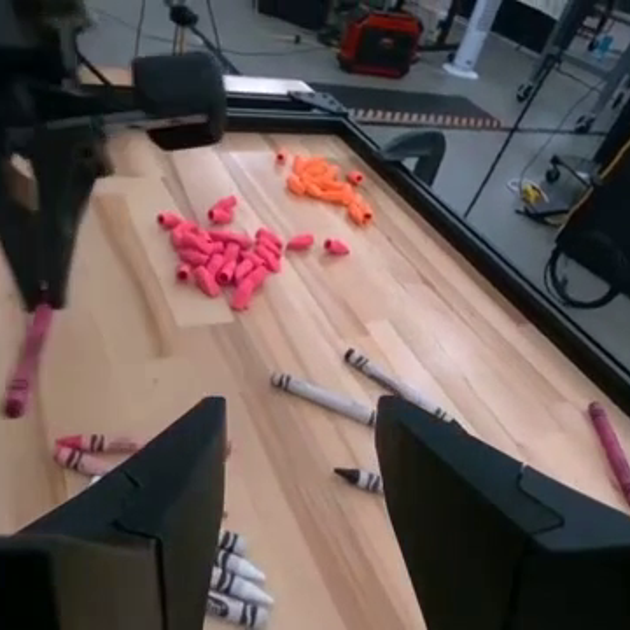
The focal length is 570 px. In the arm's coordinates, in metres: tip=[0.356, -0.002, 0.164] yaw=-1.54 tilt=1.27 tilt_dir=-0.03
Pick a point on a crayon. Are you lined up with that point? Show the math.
Crayon: at (25, 366)
Spot straight below the gripper: below the picture
Error right in the picture ≈ -0.116 m
Error up in the picture ≈ 0.167 m
Picture right, in the arm's axes = (cos(yaw), sin(yaw)) = (cos(-1.54), sin(-1.54)) = (0.031, -1.000)
Picture up, in the arm's axes = (-sin(yaw), cos(yaw)) = (1.000, 0.031)
Move = error right × picture right + error up × picture up = -0.116 × (0.031, -1.000) + 0.167 × (1.000, 0.031) = (0.163, 0.121) m
Target = tip + move = (0.356, -0.002) + (0.163, 0.121) = (0.519, 0.119) m
Distance to move = √(0.163² + 0.121²) = 0.203 m
Lined up (within 0.02 m)? 0.203 ≥ 0.02, so no
